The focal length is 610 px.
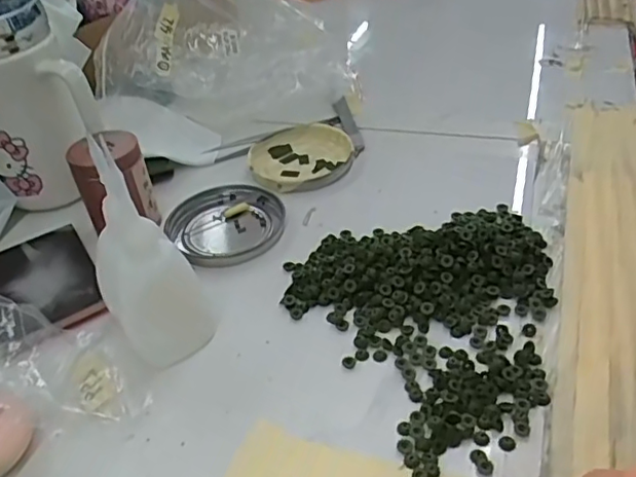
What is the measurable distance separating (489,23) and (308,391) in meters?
0.92

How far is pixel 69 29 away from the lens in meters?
0.51

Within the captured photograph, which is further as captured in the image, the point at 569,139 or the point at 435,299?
the point at 569,139

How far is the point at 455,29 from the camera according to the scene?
112.1 cm

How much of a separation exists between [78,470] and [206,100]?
12.56 inches

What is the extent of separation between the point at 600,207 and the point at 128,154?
11.87 inches

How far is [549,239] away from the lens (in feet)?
1.23

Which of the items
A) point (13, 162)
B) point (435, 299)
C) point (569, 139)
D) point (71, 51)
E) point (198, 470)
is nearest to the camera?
point (198, 470)

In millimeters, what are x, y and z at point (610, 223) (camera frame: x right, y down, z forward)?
(180, -9, 376)

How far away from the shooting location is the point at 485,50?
110.8cm

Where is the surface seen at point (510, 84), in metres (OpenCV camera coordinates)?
(0.366, -0.293, 1.166)

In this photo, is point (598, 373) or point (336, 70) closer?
point (598, 373)

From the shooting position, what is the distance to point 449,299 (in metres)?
0.34

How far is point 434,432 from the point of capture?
0.903 ft

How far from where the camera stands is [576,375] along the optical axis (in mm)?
292

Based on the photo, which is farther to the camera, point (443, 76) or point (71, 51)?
point (443, 76)

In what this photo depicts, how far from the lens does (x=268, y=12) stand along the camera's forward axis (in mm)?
548

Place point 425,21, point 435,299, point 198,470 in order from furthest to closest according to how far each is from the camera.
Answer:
point 425,21
point 435,299
point 198,470

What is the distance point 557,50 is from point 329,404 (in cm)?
45.3

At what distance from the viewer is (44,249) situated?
1.333 ft

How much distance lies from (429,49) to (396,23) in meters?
0.09

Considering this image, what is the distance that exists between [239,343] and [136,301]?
61 mm

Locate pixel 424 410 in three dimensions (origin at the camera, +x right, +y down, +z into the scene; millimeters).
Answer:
(50, 80, 285)
